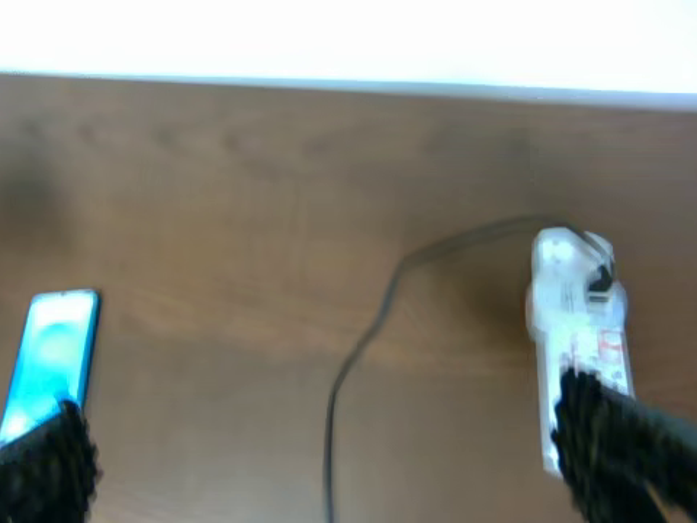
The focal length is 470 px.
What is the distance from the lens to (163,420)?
420mm

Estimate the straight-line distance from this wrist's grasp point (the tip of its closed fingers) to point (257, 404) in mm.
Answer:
351

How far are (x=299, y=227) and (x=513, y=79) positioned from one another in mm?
307

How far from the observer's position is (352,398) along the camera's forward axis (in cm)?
42.5

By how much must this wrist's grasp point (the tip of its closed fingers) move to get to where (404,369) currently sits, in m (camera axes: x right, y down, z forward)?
(0.059, 0.064, 0.341)

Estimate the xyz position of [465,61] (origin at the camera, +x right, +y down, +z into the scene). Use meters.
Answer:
(0.133, -0.229, 0.552)

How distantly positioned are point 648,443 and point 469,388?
0.37 metres

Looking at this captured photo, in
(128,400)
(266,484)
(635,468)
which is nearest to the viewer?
(635,468)

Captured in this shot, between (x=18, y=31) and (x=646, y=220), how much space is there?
30.80 inches

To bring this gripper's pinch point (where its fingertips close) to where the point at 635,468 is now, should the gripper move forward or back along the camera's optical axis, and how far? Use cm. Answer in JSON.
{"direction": "back", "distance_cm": 2.2}

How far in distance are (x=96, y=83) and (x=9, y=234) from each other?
0.25 meters

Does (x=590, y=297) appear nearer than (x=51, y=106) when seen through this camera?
Yes

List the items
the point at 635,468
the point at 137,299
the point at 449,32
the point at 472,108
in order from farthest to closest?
the point at 472,108
the point at 449,32
the point at 137,299
the point at 635,468

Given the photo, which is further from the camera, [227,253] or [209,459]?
[227,253]

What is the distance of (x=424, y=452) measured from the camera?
0.40 meters

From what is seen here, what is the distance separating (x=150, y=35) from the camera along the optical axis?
0.56 metres

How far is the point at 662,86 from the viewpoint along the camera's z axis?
0.56 metres

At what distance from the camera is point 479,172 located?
0.53 meters

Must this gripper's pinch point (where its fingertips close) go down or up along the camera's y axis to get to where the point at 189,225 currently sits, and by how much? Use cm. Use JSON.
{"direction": "up", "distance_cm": 7.4}

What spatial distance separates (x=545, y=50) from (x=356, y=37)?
206 millimetres

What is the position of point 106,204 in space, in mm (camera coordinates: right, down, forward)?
(-285, -68, 531)

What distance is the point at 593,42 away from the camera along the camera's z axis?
0.52m

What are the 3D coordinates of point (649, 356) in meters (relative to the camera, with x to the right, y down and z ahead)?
(0.263, 0.084, 0.436)

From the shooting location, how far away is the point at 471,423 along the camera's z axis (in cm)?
41.4

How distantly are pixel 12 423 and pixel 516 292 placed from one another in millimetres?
493

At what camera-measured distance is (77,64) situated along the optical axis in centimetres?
61.6
